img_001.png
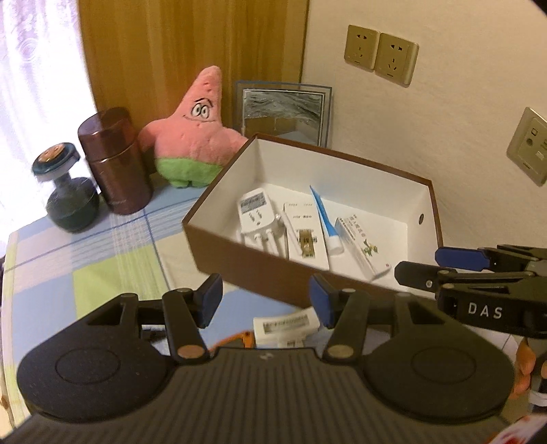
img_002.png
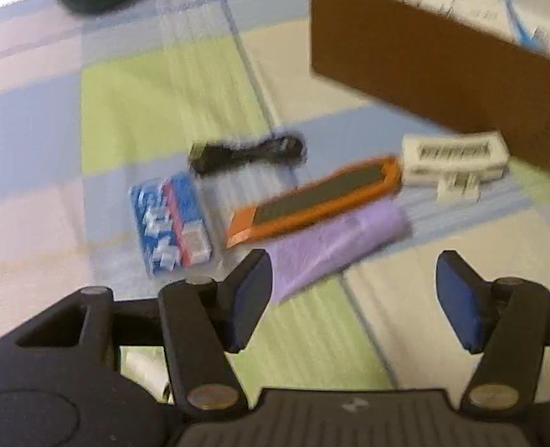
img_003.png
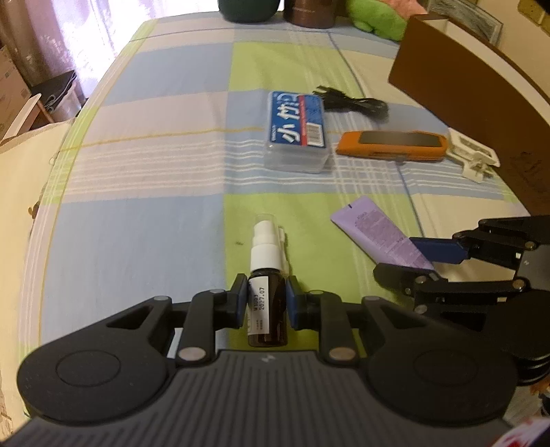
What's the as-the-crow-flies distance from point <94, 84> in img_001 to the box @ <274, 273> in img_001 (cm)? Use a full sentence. Point <94, 84> in img_001 and the box @ <274, 273> in img_001 are 46.3 centimetres apart.
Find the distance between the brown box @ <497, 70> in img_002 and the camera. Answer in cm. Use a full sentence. Measured from the camera, the brown box @ <497, 70> in img_002 is 31.2 centimetres away.
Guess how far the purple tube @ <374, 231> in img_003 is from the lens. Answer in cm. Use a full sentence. In camera coordinates, the purple tube @ <374, 231> in img_003 has a depth of 18.4 centimetres.
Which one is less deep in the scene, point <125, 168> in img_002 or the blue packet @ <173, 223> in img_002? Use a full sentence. Weighing point <125, 168> in img_002 against the blue packet @ <173, 223> in img_002 for camera distance, the nearer is the blue packet @ <173, 223> in img_002.
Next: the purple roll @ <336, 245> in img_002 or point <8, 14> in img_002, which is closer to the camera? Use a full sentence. Comparing the purple roll @ <336, 245> in img_002 and point <8, 14> in img_002, the smaller distance from the camera belongs to the purple roll @ <336, 245> in img_002.
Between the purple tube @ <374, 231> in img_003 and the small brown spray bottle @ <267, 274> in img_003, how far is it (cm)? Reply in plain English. Straight-line distance, the small brown spray bottle @ <267, 274> in img_003 to the purple tube @ <374, 231> in img_003: 9.3 centimetres.
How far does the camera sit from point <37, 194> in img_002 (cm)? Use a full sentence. In camera coordinates, point <37, 194> in img_002 has a depth of 38.5 centimetres.
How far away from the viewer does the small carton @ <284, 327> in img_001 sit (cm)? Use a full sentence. The camera sees the small carton @ <284, 327> in img_001 at a depth of 30.7 centimetres.
